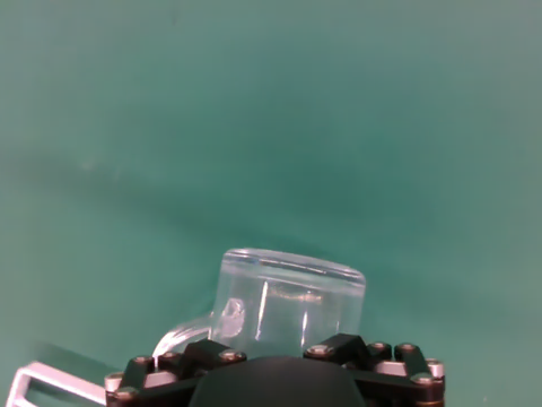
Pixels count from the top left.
the spot at pixel (207, 288) distance from viewpoint (centimetres): 30.4
the spot at pixel (342, 129) camera range (centimetres): 29.9
camera depth of the spot at pixel (300, 61) (centimetres): 30.1
the spot at pixel (84, 107) camera distance (centimetres): 31.3
the spot at pixel (141, 139) depth (from camera) (centimetres): 31.0
the spot at pixel (468, 182) camera depth (centimetres): 29.2
the spot at pixel (399, 71) z-depth (centimetres): 29.5
